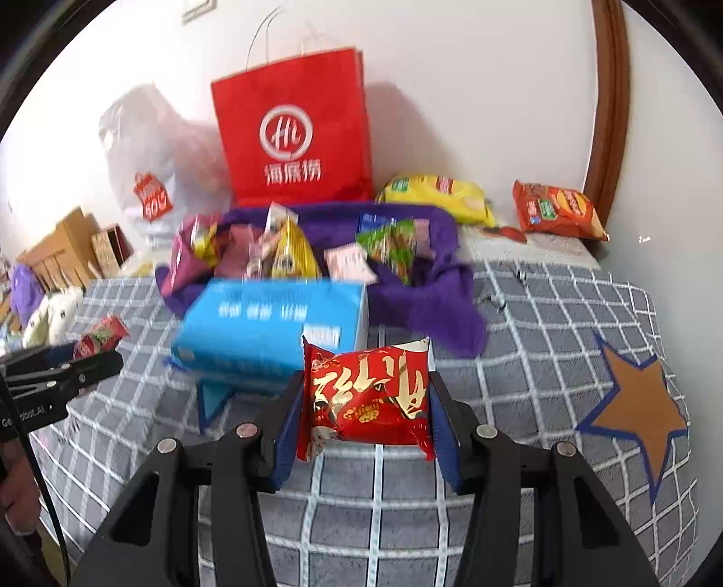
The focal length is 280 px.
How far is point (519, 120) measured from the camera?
37.0 centimetres

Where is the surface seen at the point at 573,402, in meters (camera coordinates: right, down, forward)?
(0.178, 0.082, 0.182)

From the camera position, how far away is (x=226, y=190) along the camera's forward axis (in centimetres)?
42.4

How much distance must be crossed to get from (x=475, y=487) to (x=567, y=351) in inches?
9.11

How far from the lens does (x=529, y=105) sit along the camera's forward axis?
345 millimetres

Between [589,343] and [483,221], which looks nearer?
[589,343]

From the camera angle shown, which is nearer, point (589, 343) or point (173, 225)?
point (589, 343)

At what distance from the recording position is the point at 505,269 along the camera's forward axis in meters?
0.308

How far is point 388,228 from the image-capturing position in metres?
0.283

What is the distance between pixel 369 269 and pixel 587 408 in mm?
264

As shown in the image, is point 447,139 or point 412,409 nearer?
point 412,409

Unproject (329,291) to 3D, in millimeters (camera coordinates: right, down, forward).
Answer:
(-30, -12, 215)

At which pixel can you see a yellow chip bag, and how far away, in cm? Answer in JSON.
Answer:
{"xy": [438, 193], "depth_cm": 40.3}

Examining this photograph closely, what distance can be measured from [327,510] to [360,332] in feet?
0.420

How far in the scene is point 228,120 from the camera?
12.45 inches

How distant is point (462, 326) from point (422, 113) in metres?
0.393

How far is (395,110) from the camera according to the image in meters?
0.397

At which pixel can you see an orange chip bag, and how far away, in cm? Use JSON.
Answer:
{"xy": [556, 209], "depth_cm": 38.1}

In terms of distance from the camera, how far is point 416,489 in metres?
0.156
